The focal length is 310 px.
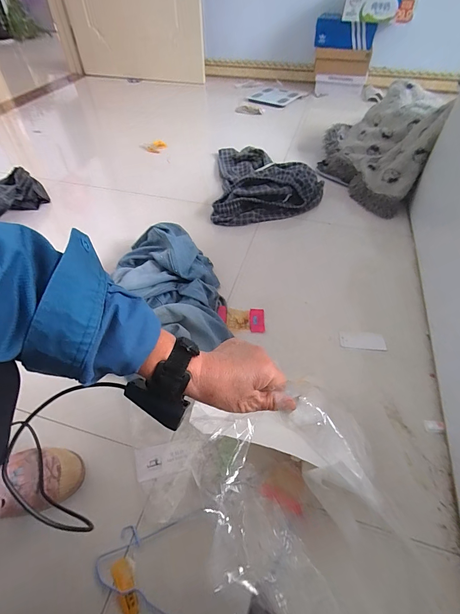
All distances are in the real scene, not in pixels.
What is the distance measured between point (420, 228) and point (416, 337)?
0.479 metres

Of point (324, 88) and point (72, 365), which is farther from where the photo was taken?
point (324, 88)

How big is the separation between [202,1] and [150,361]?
2595mm

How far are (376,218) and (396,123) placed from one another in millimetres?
381

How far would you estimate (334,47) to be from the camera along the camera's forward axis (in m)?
1.762

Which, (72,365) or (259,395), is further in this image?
(259,395)

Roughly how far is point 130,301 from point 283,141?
1.716m

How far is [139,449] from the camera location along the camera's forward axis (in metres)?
0.545

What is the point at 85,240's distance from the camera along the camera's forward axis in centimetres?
30.7

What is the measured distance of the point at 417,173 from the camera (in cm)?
97.2

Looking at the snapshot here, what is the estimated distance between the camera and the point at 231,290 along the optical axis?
2.667 feet

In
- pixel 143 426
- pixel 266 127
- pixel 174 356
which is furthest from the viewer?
pixel 266 127

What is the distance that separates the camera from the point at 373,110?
1231mm

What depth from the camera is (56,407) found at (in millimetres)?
583

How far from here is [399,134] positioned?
106.5cm

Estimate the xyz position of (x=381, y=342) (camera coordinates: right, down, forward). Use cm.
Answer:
(34.2, 7.9, 69.6)

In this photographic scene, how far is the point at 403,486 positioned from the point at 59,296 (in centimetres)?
58.2

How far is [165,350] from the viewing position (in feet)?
0.995

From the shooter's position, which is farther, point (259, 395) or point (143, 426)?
point (143, 426)

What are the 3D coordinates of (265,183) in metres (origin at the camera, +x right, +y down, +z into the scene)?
(0.116, -0.404, 1.011)

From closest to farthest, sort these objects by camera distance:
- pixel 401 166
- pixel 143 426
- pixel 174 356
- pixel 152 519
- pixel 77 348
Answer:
pixel 77 348
pixel 174 356
pixel 152 519
pixel 143 426
pixel 401 166

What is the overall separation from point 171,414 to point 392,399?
47.5cm

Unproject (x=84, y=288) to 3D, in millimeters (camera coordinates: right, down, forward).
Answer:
(-131, -17, 278)
